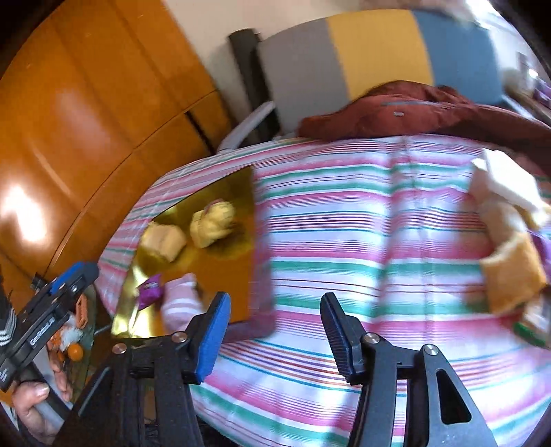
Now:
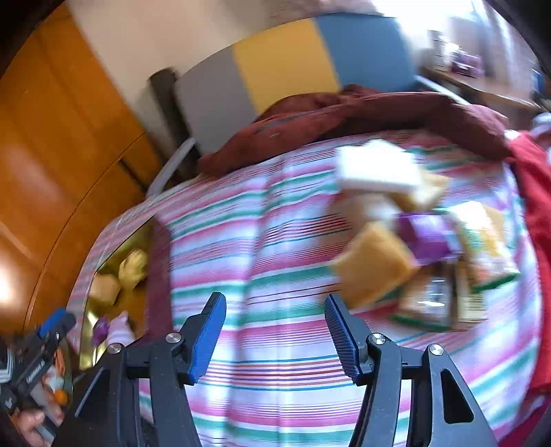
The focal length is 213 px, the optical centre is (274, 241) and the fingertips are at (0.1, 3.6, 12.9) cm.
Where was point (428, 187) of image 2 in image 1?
[543, 212]
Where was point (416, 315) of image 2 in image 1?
[531, 327]
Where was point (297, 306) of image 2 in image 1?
[446, 302]
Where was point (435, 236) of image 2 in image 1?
out of view
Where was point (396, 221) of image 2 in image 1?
[530, 236]
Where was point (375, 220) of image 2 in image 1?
[517, 230]
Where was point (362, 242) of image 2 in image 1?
[514, 248]
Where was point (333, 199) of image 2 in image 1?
[463, 197]
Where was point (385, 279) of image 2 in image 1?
[526, 288]
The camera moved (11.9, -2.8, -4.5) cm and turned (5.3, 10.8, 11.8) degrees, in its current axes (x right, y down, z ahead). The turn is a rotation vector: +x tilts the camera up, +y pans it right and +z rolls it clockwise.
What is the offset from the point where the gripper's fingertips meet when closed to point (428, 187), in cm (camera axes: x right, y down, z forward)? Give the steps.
In image 1: (543, 212)
Lens distortion: too large to triangulate
Depth by eye ~ 20.3 cm
Right of the camera ~ 18.9 cm
Down from the camera ~ -6.6 cm
Offset = (right, down, depth) - fingertips = (18.9, -6.6, 20.3) - (0.1, 3.6, 12.9) = (18.8, -10.2, 7.4) cm
Is that point where the fingertips would close? no
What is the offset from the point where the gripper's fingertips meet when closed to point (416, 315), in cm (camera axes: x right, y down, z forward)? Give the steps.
In image 1: (531, 327)
Lens distortion: too large to triangulate
Depth by eye ~ 15.2 cm
Right of the camera ~ 12.8 cm
Down from the camera ~ 6.7 cm
Offset = (right, down, depth) - fingertips = (12.8, 6.7, 15.2) - (0.1, 3.6, 12.9) = (12.7, 3.1, 2.3) cm
Is that point where the fingertips would close? no
